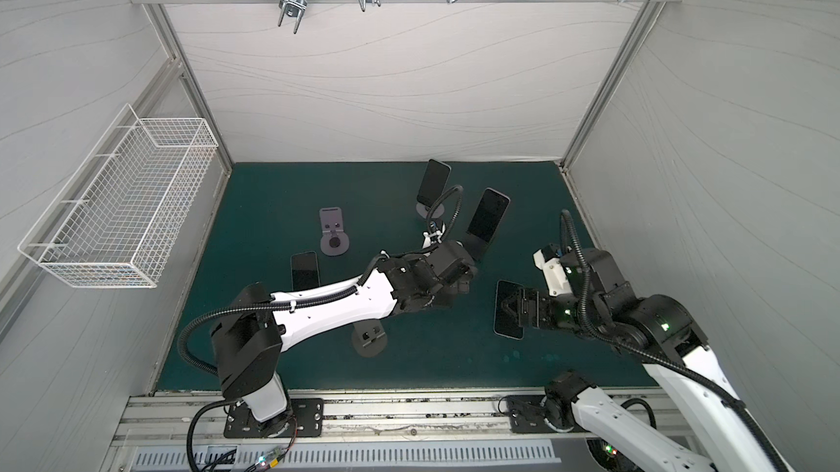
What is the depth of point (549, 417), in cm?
73.5
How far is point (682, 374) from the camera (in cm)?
40.8
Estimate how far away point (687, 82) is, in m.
0.797
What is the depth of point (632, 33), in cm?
91.8
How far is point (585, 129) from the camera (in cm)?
114.5
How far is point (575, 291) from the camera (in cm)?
52.7
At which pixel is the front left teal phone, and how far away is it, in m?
(506, 309), 0.665 m
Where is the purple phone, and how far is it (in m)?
(486, 223), 0.980 m
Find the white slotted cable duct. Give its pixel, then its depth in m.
(426, 454), 0.716 m
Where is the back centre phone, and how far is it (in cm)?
(435, 176), 101.3 cm
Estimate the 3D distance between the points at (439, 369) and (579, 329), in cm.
37.9
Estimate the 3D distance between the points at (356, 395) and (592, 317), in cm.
53.1
